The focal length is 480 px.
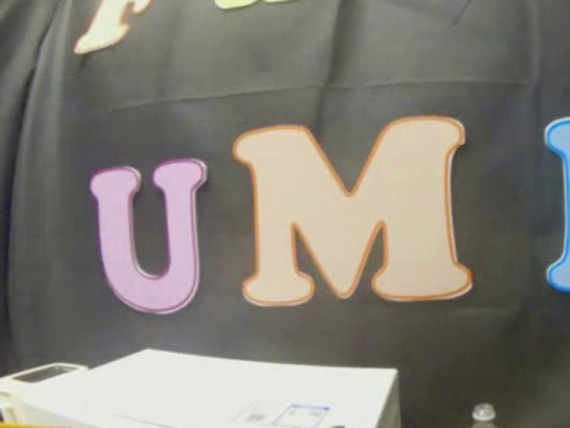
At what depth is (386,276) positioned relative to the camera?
26.43 inches

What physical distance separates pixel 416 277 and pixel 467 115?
291 millimetres

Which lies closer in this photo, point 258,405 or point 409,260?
point 258,405

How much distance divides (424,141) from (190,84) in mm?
449

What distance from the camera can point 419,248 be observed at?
656mm

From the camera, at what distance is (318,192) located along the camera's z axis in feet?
2.350

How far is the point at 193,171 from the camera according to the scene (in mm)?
796

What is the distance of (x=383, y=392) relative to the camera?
497 millimetres

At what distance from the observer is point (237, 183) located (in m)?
0.773

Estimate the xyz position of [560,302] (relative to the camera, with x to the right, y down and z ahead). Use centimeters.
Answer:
(40.0, 15.1, 58.2)

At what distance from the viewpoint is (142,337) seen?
2.685ft

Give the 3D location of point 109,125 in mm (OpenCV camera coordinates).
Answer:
(-372, -196, 880)

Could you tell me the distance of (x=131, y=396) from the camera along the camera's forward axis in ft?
1.664

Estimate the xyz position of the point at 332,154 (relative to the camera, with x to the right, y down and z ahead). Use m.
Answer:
(0.072, -0.104, 0.718)

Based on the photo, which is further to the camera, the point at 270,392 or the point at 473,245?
the point at 473,245

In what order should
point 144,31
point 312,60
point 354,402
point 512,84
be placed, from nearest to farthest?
1. point 354,402
2. point 512,84
3. point 312,60
4. point 144,31

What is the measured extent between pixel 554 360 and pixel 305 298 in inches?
16.00

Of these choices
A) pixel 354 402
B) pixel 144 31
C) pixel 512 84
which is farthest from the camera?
pixel 144 31

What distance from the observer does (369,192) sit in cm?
68.8

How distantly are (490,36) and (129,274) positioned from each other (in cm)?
77.9

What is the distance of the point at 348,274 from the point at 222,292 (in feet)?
0.733

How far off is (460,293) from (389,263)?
118mm

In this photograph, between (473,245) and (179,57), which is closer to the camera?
(473,245)
